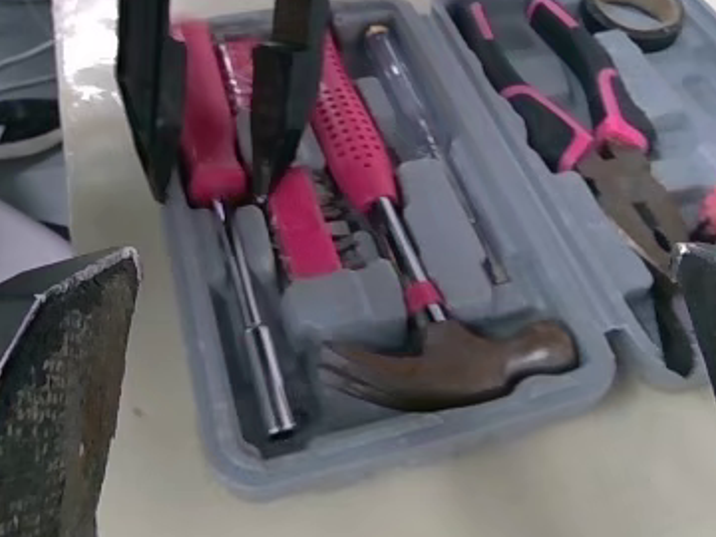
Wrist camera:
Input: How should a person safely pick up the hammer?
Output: Hold it firmly by its pink grip, keeping fingers away from the claw.
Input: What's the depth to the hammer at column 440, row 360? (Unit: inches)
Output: 9.0 in
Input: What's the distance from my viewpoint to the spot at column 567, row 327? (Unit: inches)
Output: 9.5 in
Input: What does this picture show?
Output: An open grey plastic tool case holding pink-handled tools, including a hammer and pliers, lies on a pale surface with dark gripper parts in view.
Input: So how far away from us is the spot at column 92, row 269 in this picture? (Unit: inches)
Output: 3.5 in
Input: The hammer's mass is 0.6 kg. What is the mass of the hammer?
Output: The hammer's mass is 0.6 kg.
